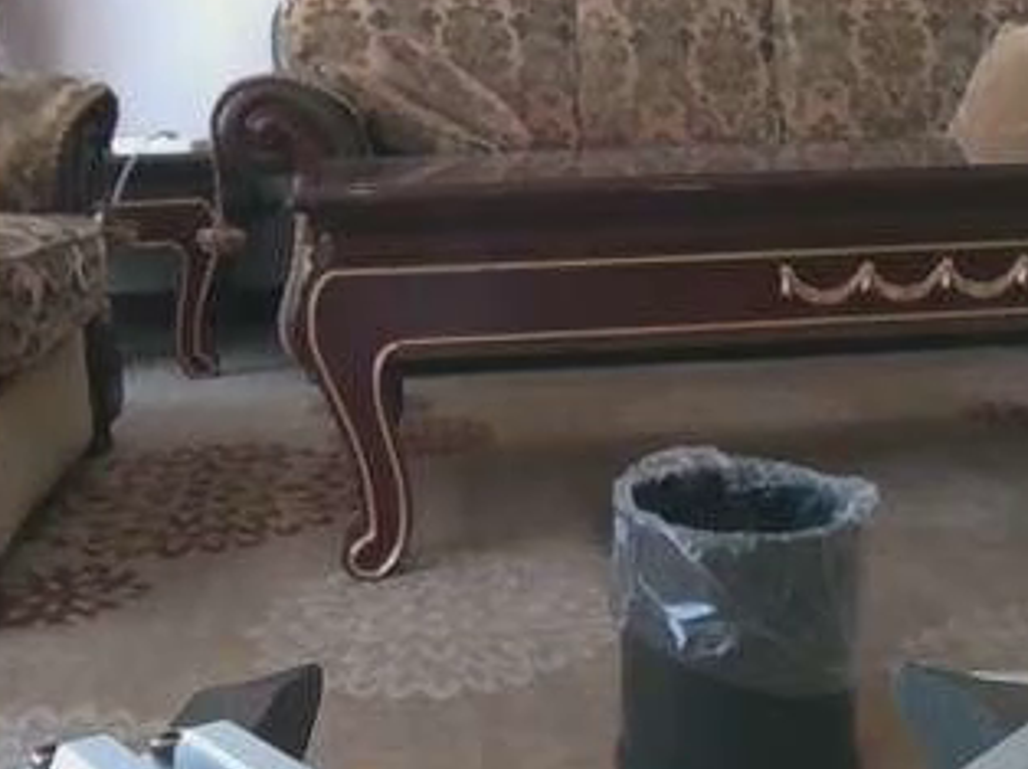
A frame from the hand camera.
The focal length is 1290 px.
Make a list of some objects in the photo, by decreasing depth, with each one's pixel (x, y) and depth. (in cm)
- beige throw pillow: [414, 99]; 283.4 cm
- wooden side table: [162, 201]; 277.8 cm

